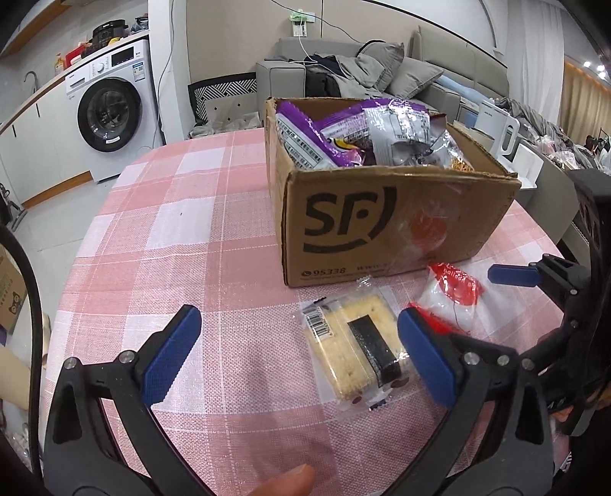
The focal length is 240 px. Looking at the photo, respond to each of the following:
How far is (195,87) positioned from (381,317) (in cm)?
231.4

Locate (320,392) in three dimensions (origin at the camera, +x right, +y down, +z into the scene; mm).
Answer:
(16, 114, 146)

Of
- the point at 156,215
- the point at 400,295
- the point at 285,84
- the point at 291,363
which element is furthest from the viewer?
the point at 285,84

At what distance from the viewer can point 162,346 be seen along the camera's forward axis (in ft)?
0.23

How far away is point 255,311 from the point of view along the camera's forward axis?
0.634 feet

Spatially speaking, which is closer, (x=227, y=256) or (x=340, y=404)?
(x=340, y=404)

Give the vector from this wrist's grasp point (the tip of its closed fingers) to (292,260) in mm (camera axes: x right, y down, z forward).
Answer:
(-5, -18, 48)

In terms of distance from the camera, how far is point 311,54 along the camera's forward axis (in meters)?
1.62

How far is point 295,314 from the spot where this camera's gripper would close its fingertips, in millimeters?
70

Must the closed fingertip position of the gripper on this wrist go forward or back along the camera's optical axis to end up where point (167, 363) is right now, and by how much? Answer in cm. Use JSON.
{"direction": "back", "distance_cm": 6.1}

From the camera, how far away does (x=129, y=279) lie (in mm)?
203

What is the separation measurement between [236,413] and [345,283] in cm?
15.0

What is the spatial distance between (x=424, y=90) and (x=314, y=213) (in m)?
2.33

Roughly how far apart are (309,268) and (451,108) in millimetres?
2203

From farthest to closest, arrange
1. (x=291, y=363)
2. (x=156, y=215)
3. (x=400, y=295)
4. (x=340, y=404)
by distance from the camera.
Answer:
(x=156, y=215), (x=400, y=295), (x=291, y=363), (x=340, y=404)

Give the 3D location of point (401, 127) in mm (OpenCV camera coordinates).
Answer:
(79, -85, 151)

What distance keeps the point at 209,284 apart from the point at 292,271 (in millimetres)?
84

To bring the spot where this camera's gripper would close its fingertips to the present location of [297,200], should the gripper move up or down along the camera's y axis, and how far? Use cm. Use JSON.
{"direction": "up", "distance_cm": 5.7}

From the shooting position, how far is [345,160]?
0.15 m

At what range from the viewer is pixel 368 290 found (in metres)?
0.20

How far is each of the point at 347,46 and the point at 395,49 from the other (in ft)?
1.70

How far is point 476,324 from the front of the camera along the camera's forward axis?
0.621ft

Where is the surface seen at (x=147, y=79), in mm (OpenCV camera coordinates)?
(-995, -1051, 1023)

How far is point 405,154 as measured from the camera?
16.1 cm

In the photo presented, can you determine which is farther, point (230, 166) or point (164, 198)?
point (230, 166)

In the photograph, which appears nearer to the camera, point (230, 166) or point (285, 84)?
point (230, 166)

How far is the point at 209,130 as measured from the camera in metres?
1.71
